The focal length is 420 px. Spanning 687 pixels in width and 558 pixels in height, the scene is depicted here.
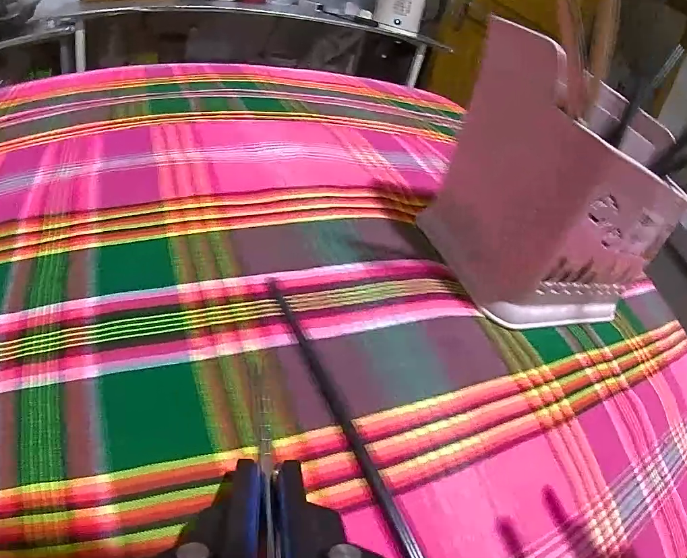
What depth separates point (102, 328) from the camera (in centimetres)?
13.9

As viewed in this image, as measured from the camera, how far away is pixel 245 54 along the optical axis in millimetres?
1328

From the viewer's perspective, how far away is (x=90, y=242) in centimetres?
17.1

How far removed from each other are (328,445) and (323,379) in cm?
2.7

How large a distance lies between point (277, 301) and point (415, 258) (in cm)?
8.7

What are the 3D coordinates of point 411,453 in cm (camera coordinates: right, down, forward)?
(2.6, 6.1, 13.8)

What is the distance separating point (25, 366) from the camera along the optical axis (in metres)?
0.117

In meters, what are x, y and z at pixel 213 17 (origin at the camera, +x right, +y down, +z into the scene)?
(-0.385, -0.937, 1.183)

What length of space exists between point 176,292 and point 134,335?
0.091 feet

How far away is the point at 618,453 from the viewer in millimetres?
170

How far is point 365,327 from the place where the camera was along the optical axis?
0.176m

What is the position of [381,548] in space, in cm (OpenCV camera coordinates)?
(1.5, 8.2, 10.9)

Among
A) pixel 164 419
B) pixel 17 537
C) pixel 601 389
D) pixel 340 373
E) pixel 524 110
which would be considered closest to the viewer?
pixel 17 537

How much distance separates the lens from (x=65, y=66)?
806 mm

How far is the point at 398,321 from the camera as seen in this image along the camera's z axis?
0.184 m

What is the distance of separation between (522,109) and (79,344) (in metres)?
0.219

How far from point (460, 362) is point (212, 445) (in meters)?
0.113

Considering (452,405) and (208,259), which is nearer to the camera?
(452,405)

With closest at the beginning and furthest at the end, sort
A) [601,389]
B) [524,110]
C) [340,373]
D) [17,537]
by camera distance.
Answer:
1. [17,537]
2. [340,373]
3. [524,110]
4. [601,389]

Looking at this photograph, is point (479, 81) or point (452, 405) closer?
point (452, 405)

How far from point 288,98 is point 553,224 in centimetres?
29.1

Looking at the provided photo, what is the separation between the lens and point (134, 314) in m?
0.149

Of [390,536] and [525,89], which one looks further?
[525,89]
